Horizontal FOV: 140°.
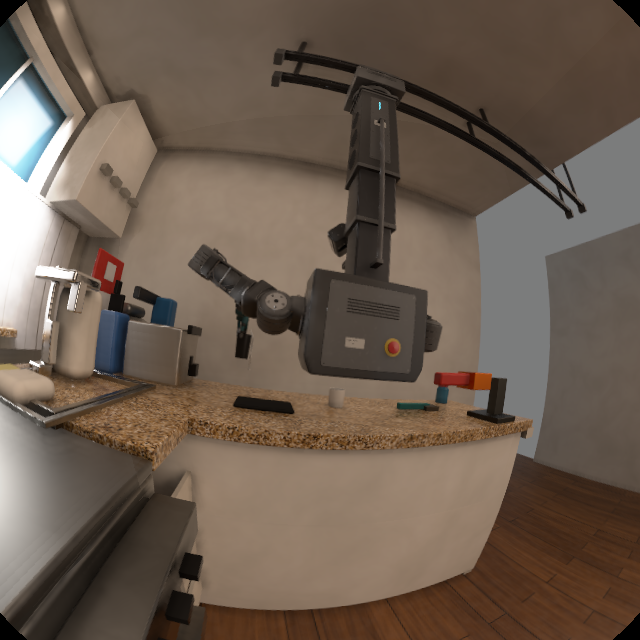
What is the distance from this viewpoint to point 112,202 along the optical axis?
1.158 metres

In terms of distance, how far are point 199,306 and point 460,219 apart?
2.288 metres

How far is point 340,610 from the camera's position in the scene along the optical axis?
636mm

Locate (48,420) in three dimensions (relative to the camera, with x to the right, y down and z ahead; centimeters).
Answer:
(-51.3, 19.0, 27.4)

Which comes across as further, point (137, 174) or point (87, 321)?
point (137, 174)

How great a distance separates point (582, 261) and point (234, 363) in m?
3.831

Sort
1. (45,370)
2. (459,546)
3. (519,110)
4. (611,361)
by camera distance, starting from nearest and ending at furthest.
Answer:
(45,370) → (459,546) → (519,110) → (611,361)

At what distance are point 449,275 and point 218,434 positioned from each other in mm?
1997

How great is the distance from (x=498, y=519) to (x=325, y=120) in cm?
310.8

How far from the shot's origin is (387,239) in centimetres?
73.1

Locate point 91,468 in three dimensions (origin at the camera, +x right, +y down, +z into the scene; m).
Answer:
(-0.371, 0.241, 0.258)

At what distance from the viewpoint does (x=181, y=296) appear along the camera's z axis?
60.22 inches

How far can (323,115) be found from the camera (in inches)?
51.30

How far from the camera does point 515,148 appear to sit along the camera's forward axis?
3.234ft

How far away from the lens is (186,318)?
5.000 feet

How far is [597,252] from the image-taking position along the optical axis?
171.2 cm

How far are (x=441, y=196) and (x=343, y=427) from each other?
2.094 m

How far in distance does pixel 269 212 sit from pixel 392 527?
1.904m

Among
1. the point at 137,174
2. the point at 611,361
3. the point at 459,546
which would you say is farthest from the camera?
the point at 611,361

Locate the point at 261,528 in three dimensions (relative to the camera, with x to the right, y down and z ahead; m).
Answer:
(-0.187, 0.666, 0.635)

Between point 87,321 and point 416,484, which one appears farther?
point 416,484

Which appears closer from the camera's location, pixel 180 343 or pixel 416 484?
pixel 416 484

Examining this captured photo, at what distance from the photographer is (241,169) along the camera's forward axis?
5.553 ft
